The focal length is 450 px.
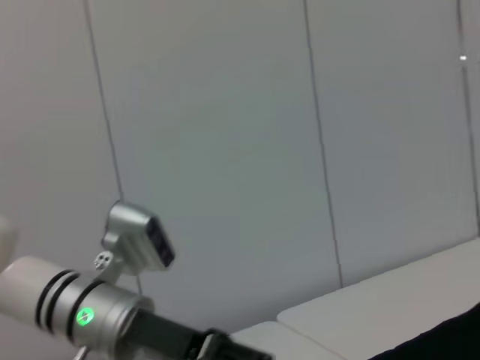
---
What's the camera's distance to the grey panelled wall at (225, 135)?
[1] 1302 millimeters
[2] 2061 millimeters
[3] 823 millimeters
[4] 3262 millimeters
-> 3
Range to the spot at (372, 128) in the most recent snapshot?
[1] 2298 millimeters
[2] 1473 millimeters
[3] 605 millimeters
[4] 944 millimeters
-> 4
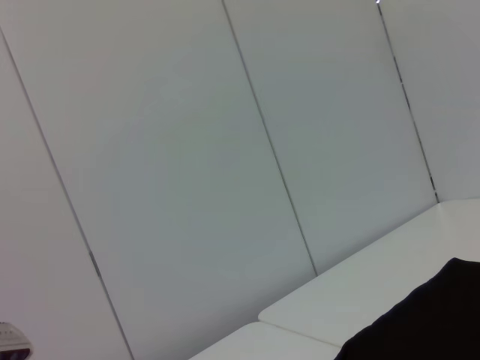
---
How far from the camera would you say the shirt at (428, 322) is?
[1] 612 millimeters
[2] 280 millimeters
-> 1
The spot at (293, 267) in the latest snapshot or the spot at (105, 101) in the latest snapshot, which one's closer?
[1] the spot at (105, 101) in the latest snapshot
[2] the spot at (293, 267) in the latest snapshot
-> 1
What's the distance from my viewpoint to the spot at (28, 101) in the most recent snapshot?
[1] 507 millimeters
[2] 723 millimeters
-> 2
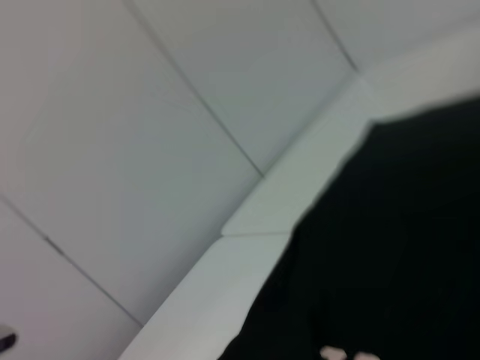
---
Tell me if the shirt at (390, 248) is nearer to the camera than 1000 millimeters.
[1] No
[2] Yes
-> 2
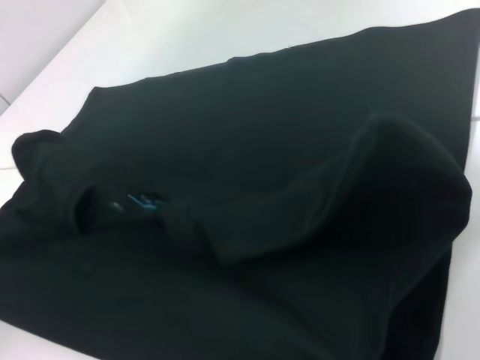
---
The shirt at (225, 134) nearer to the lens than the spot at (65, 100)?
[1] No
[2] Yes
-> 2
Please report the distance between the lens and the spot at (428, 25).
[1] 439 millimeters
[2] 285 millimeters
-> 1
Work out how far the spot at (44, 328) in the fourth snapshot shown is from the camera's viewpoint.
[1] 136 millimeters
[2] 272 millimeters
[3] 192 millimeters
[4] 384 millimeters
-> 4
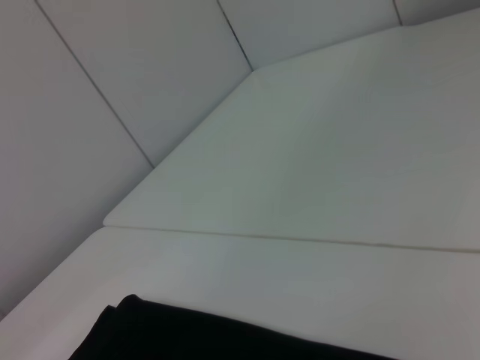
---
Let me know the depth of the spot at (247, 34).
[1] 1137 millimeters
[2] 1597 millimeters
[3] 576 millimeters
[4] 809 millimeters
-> 1
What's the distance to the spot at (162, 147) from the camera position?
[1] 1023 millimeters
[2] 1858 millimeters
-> 1
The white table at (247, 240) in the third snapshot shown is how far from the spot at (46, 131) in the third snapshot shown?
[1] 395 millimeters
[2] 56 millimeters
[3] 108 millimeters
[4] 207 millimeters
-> 1
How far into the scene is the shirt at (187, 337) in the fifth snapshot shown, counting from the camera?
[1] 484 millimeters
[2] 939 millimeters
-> 1
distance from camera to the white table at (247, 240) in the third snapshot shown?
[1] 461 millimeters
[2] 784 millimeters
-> 2
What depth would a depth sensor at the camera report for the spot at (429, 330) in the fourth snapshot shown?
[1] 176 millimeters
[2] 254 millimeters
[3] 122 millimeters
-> 2
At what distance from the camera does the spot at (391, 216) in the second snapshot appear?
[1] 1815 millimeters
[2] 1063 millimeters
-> 2
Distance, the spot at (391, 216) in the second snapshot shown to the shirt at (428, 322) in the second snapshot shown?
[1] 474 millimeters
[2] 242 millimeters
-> 1
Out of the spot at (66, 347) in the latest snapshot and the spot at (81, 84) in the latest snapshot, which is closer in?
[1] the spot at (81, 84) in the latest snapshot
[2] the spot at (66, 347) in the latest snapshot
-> 2
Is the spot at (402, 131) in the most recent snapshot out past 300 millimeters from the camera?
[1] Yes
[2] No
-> 1
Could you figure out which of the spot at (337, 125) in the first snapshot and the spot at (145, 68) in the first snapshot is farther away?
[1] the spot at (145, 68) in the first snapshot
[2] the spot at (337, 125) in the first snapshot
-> 2
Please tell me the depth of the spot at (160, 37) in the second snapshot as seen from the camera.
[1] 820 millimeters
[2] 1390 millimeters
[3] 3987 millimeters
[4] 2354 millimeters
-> 1
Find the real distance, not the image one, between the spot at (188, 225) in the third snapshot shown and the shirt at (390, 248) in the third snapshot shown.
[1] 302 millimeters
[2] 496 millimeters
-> 2
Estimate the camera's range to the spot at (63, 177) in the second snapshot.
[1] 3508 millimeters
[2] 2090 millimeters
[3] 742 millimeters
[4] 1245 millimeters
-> 3
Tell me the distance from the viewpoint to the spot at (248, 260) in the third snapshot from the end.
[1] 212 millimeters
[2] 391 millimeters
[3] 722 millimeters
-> 3
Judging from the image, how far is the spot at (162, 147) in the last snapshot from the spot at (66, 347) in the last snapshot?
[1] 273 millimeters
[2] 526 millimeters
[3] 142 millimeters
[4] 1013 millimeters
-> 2
